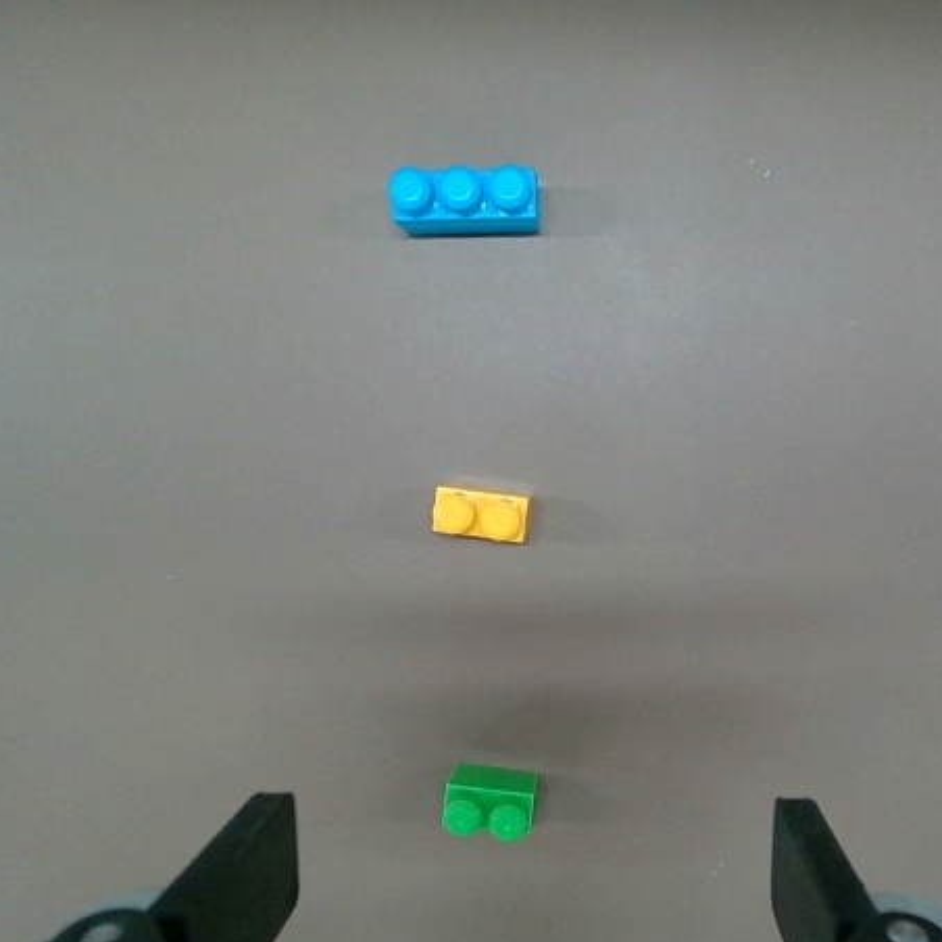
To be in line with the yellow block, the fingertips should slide 7.3 cm left.
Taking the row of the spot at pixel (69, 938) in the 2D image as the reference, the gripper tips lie above it.
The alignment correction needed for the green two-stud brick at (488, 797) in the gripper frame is 6.2 cm left and 17.5 cm down.
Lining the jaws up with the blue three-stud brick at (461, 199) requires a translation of 7.3 cm left and 23.0 cm up.
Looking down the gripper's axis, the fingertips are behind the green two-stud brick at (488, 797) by 38.8 cm.
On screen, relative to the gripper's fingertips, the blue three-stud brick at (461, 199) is higher.
